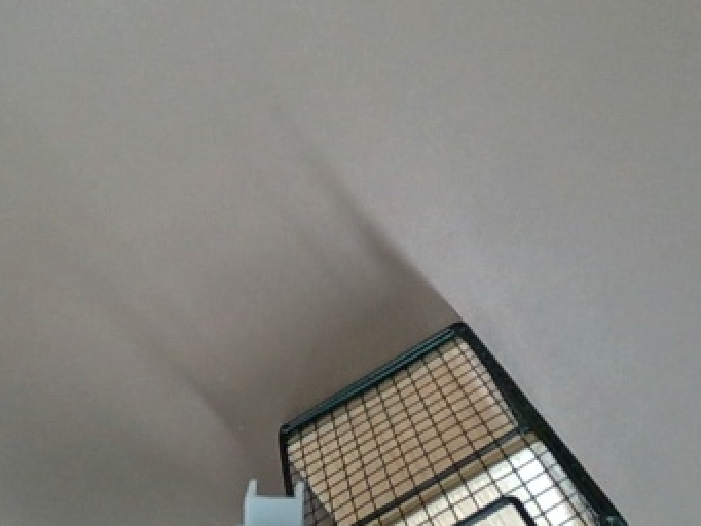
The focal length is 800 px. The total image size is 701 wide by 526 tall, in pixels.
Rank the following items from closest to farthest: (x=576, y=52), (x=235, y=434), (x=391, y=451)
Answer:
(x=391, y=451), (x=576, y=52), (x=235, y=434)

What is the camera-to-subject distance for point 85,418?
1.815 ft

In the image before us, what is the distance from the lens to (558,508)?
1.207 ft

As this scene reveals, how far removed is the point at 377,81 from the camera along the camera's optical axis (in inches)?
20.51

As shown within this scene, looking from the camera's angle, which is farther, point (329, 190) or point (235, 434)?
point (235, 434)

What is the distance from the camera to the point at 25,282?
0.522 metres

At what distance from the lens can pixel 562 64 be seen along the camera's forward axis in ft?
1.754

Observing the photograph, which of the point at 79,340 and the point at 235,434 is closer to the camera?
the point at 79,340

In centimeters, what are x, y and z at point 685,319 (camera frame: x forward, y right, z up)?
(59.8, 24.8, -4.3)

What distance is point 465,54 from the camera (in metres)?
0.524

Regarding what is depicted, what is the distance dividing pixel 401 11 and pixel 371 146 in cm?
8.5

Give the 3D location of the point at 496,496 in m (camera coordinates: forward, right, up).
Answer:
(0.398, 0.074, -0.119)

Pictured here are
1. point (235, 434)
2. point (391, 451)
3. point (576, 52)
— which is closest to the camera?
point (391, 451)

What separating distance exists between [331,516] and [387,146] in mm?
239

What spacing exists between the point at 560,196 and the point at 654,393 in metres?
0.179

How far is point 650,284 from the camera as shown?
0.587 meters

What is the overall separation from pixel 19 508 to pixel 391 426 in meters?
0.286

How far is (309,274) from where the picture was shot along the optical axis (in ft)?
1.800

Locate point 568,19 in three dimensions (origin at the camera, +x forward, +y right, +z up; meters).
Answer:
(0.528, 0.139, 0.154)

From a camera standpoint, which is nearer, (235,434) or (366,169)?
(366,169)

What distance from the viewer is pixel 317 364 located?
56.7 cm

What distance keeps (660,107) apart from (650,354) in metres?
0.181

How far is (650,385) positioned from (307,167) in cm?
31.1
